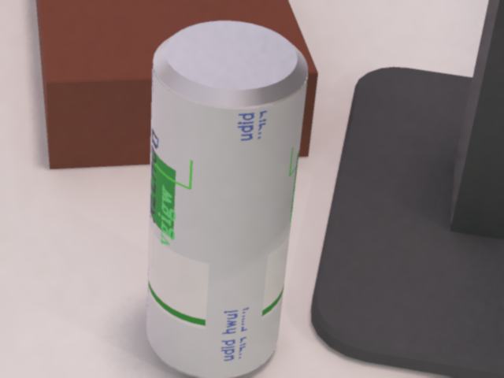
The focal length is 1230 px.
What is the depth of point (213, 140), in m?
0.408
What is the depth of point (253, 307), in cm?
45.8
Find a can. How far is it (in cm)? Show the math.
Location: (221, 194)
Endpoints: (150, 198), (293, 201)
Size in pixels = sqrt((293 - 150)^2 + (201 - 198)^2) = 143 px
Actual size ≈ 5.2 cm
Depth = focal length * actual size / size in pixels = 1230 * 5.2 / 143 = 44.7 cm
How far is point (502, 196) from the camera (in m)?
0.533
